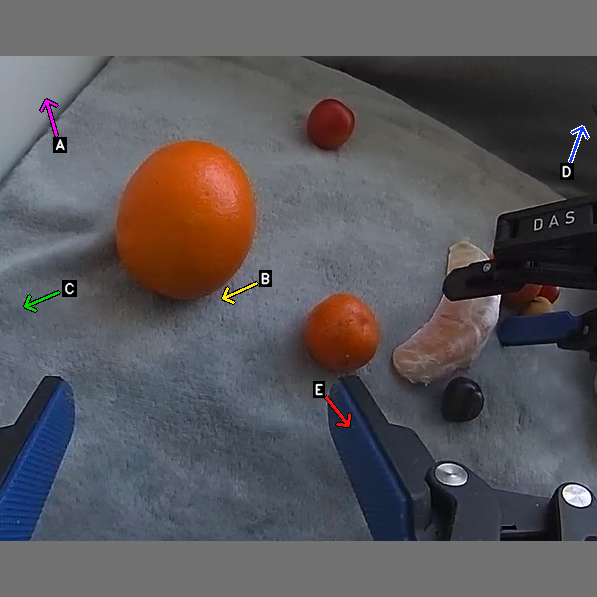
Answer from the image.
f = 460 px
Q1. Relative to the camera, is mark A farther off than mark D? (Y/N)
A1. N.

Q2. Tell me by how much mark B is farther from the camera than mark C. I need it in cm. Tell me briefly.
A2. Around 4.3 cm, I think.

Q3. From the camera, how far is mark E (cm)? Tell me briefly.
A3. 10.3 cm.

